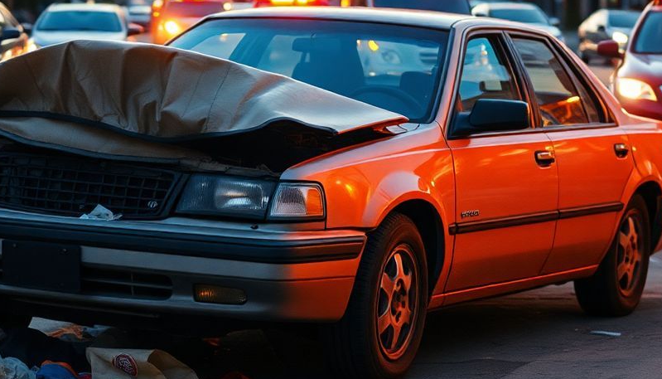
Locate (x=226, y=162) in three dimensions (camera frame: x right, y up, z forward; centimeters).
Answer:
(-37, 9, 575)

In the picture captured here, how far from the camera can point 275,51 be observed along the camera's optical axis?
7.08 meters

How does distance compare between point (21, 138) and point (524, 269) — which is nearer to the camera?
point (21, 138)

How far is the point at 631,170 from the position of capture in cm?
790

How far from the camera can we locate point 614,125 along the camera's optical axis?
7901mm

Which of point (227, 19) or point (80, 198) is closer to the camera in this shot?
point (80, 198)

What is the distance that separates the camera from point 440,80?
21.9 ft

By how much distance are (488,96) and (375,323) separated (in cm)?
148

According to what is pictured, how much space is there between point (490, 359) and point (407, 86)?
1223 millimetres

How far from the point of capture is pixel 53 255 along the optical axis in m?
5.75

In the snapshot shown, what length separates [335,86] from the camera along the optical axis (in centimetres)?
684

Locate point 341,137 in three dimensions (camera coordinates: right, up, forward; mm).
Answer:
(40, 193, 5959)

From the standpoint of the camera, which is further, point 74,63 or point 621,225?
point 621,225

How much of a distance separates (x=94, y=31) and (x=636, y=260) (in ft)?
68.2

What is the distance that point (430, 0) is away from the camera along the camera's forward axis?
915 inches

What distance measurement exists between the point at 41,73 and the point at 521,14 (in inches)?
1153

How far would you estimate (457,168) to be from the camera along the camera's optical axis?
6460 millimetres

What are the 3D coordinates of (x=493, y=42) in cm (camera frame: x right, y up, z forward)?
(72, 65, 717)

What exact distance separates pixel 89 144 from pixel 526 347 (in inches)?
94.5

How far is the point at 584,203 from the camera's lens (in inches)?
293

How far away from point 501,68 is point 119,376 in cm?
240
